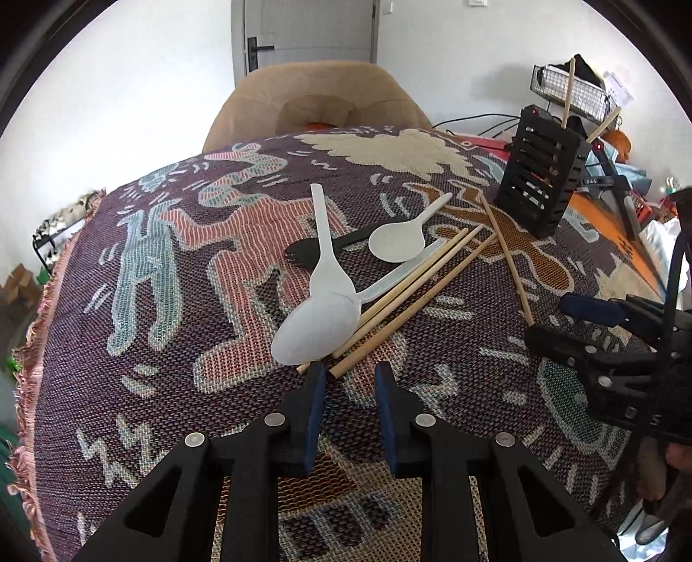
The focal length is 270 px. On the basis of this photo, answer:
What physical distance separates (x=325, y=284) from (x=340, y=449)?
3.77 inches

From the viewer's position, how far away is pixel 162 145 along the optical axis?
1.099 m

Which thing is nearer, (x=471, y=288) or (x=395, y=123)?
(x=471, y=288)

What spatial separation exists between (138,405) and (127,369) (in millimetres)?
28

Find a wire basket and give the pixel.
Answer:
[575, 91]

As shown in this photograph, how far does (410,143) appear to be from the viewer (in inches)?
15.30

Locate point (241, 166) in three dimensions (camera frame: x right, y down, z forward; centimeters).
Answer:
(-14.7, -18.4, 31.1)

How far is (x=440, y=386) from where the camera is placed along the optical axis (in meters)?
0.127

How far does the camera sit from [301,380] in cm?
12.9

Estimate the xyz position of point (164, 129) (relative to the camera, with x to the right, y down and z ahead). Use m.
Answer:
(-1.072, -1.003, 1.033)

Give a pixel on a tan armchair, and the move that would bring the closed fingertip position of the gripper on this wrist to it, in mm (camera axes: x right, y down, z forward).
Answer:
(320,104), offset (-70, -534, 409)

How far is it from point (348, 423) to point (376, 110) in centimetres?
68.2

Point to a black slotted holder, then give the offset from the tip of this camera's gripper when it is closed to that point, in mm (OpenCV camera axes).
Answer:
[541,182], offset (196, -155, 67)

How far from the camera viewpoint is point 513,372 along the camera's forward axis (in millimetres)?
130

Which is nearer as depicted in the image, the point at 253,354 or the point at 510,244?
the point at 253,354

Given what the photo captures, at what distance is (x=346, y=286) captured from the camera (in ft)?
0.537

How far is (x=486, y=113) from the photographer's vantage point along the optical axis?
2.525 ft

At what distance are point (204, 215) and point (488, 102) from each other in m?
1.115

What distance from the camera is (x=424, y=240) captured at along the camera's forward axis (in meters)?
0.207

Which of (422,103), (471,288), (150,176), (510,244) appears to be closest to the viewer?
(471,288)

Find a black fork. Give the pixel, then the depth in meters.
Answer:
(303, 255), 0.185 meters
